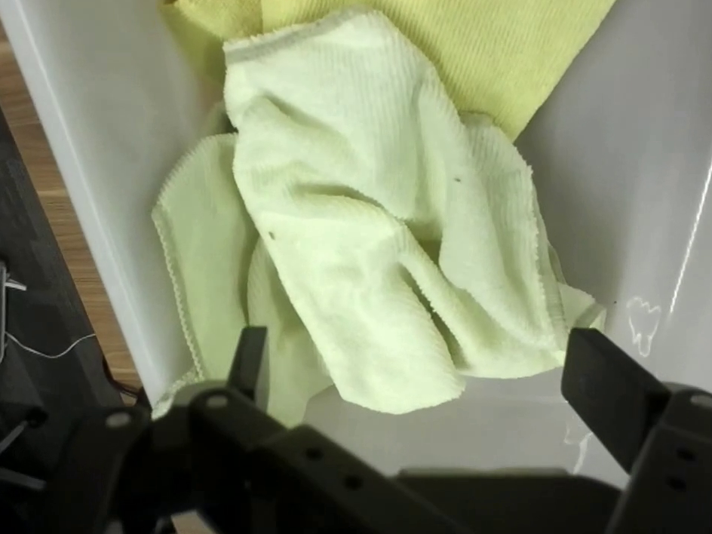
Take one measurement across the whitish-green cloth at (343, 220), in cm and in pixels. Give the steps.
Real size ~ 14.7 cm
Endpoints: (170, 268), (529, 169)
Size in pixels = sqrt((529 - 170)**2 + (268 - 169)**2) = 372 px
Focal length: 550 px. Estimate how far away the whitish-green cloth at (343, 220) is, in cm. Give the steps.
Depth = focal length * real size / size in pixels = 550 * 14.7 / 372 = 21.7 cm
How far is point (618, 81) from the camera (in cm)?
22.5
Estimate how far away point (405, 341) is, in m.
0.243
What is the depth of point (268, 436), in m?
0.097
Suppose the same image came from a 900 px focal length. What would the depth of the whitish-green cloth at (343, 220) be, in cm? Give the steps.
Depth = focal length * real size / size in pixels = 900 * 14.7 / 372 = 35.6 cm
